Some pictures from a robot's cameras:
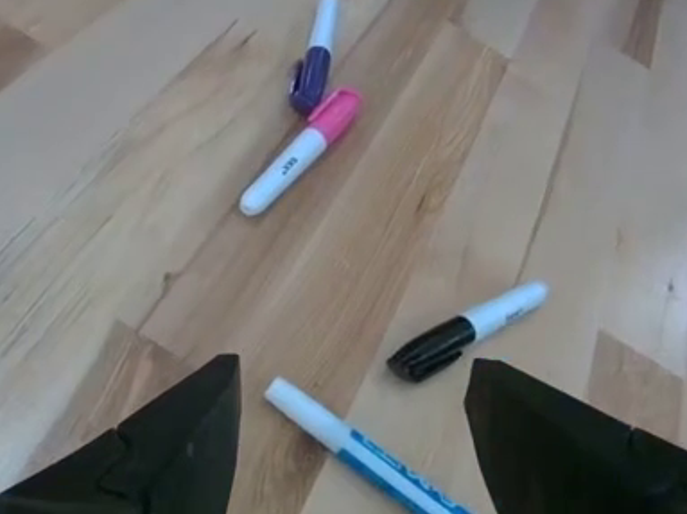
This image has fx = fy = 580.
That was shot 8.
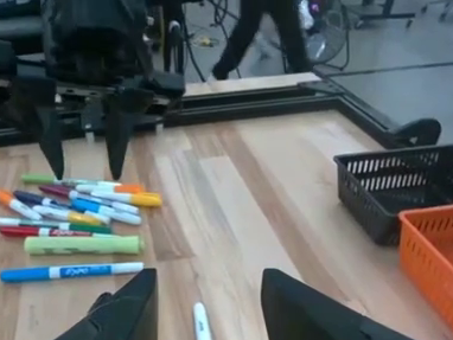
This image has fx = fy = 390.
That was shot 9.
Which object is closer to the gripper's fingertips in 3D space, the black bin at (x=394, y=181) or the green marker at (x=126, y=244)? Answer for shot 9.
green marker
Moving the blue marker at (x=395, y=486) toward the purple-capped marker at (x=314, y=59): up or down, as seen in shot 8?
up
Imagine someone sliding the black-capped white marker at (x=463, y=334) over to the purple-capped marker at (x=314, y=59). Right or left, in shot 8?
left
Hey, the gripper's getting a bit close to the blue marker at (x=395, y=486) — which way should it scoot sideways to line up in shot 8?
right
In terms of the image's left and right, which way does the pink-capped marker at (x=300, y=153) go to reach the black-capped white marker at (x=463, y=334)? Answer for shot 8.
right
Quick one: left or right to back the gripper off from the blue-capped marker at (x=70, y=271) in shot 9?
right
